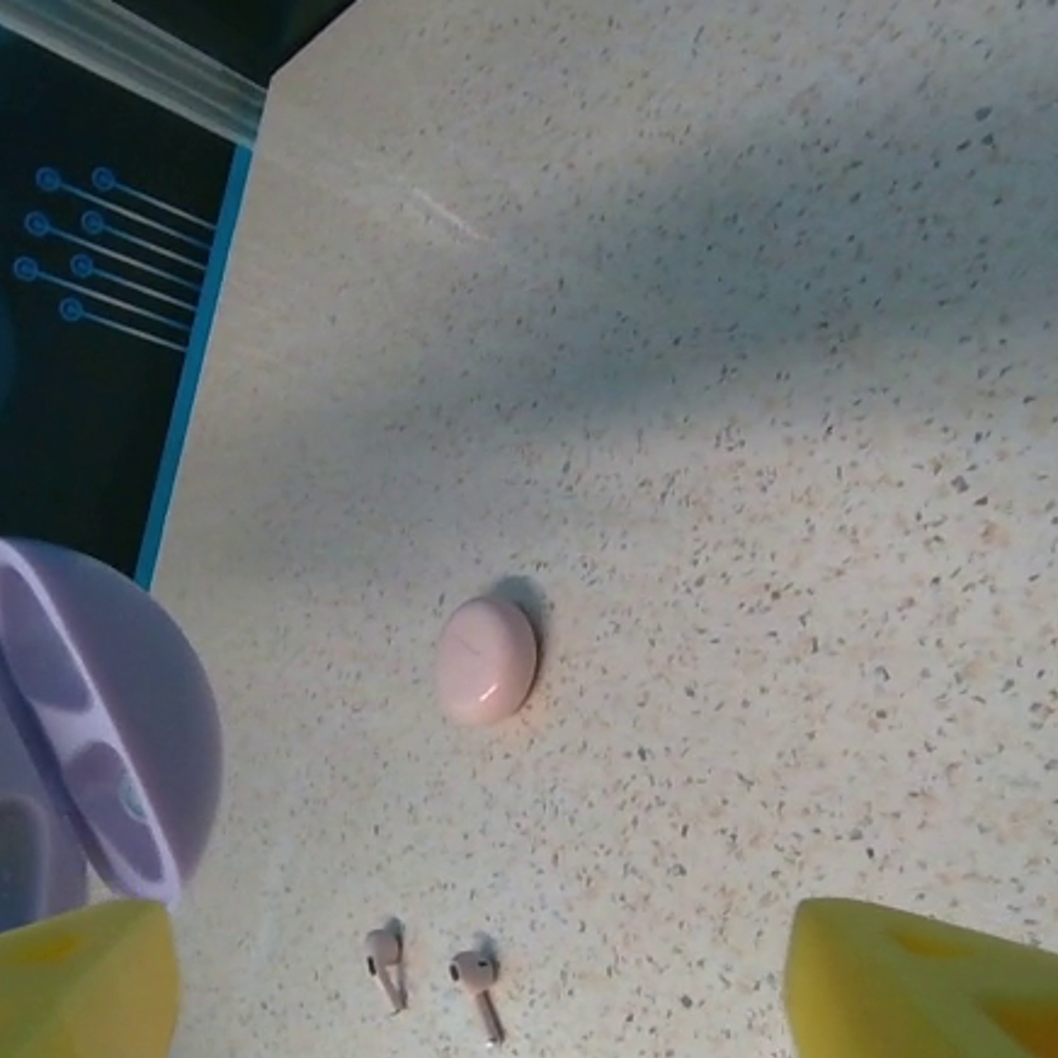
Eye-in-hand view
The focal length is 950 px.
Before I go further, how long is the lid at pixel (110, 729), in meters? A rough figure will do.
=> roughly 0.04 meters
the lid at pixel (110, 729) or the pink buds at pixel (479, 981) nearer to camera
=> the lid
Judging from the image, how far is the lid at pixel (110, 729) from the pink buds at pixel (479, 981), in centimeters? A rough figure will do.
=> roughly 26 centimeters
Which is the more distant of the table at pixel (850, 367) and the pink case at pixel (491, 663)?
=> the pink case
